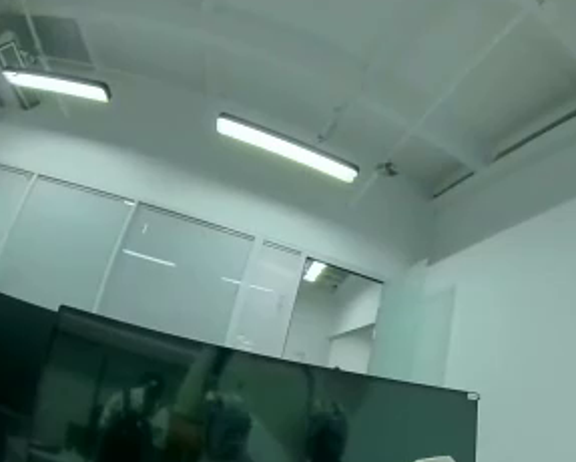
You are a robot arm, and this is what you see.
Operator: Is the distance from the camera to pixel 536,133 greater than the distance to pixel 358,316?
Robot: No
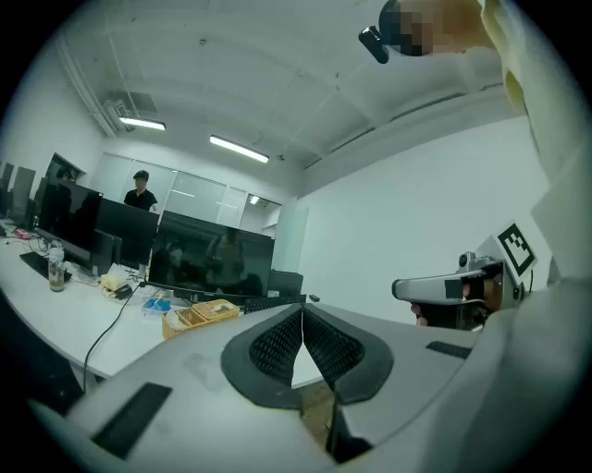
Operator: Is the distance from the camera to the tissue box at 203,316 greater than the distance to pixel 390,163?
Robot: No
